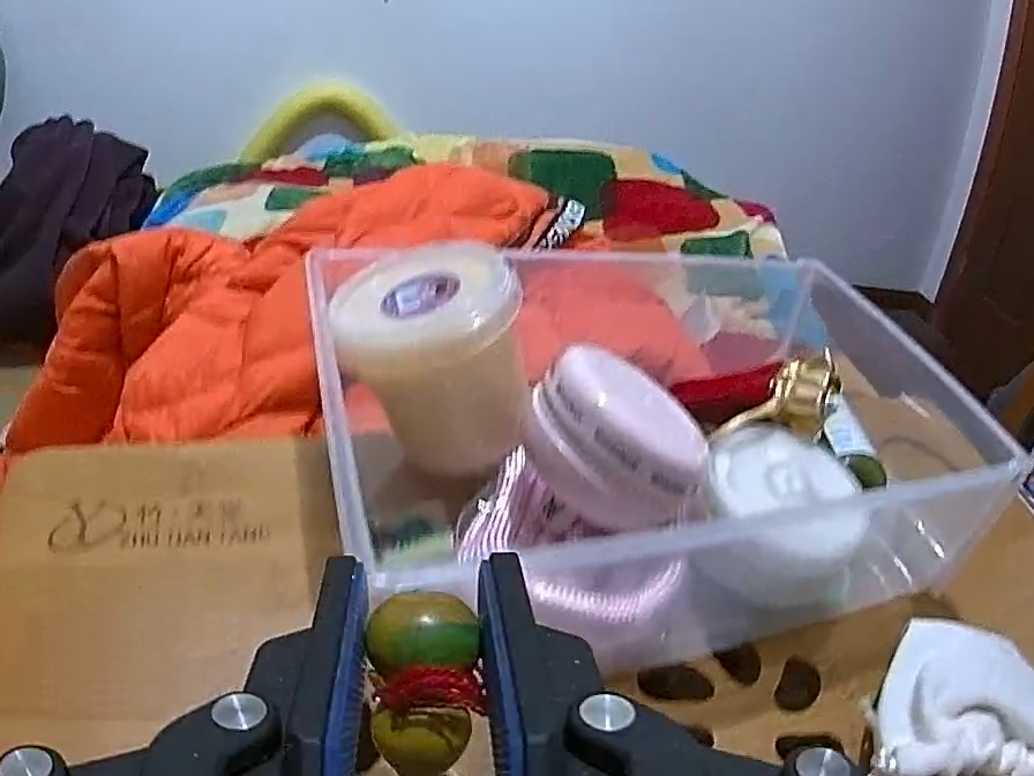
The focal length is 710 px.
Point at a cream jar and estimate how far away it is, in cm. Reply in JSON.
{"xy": [427, 342], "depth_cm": 22.1}
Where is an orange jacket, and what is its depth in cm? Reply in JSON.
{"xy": [197, 331], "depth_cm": 38.3}
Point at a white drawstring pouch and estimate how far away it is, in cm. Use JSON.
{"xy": [969, 736], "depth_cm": 14.9}
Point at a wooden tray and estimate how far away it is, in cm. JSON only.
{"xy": [148, 576], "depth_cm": 22.6}
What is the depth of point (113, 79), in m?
1.52
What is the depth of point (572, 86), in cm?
169.7
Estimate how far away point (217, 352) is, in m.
0.36
